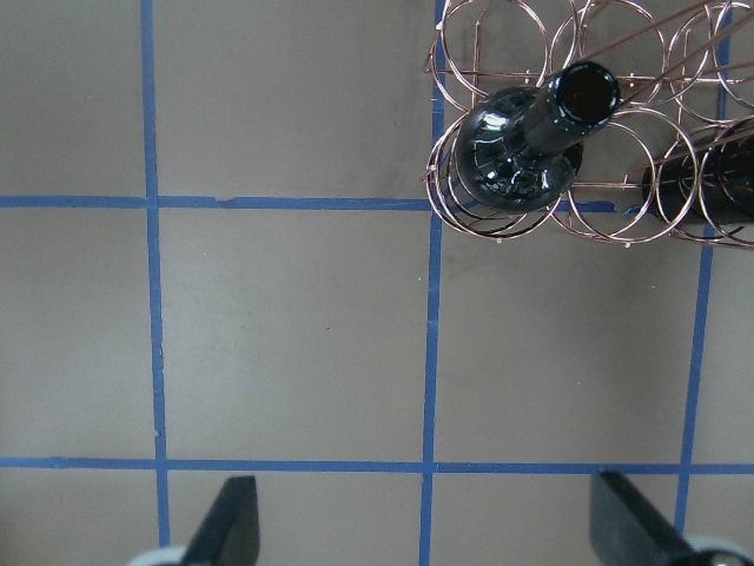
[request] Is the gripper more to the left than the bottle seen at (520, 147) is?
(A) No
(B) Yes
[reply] (B)
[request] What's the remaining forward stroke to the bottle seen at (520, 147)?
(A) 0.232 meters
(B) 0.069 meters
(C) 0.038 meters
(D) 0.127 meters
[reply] (D)
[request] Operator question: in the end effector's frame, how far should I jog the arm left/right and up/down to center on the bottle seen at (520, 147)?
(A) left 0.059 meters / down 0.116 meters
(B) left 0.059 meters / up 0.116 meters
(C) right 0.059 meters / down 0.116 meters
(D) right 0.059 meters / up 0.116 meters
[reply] (D)
